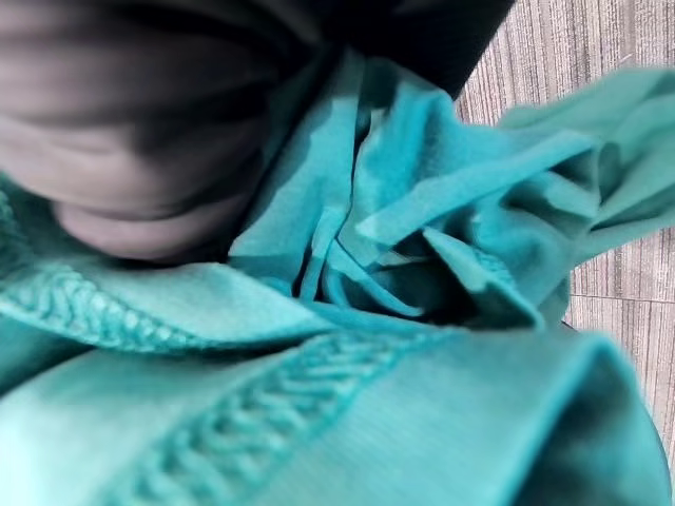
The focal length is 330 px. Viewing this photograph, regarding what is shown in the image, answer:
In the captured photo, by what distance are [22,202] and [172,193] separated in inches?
1.50

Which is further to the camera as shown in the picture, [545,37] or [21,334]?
[545,37]

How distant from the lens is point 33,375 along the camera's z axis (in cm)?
6.9

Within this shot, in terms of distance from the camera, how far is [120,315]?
0.067 metres

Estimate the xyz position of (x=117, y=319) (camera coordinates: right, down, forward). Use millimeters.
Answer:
(-41, 10, 67)

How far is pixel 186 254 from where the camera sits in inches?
2.87

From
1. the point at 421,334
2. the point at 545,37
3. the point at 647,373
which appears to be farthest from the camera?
the point at 647,373

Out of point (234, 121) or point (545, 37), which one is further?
point (545, 37)

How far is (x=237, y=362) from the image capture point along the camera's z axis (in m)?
0.068

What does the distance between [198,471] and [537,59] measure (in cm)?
67.2

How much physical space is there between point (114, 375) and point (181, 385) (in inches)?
0.61

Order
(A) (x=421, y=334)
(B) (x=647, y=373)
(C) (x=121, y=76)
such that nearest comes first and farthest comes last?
(C) (x=121, y=76)
(A) (x=421, y=334)
(B) (x=647, y=373)

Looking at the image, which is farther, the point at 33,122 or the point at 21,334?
the point at 21,334

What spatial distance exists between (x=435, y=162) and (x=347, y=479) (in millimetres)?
65

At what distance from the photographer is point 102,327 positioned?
6.7cm

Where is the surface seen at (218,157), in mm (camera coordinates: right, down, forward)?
(-19, -20, 61)

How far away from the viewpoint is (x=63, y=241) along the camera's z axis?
72 mm

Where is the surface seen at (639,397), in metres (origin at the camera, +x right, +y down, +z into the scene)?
(0.060, 0.025, 0.063)

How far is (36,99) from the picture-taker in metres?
0.043

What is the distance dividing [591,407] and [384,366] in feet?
0.130

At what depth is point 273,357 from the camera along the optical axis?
0.065 m

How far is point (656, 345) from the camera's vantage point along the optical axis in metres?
0.589

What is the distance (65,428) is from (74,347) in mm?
17
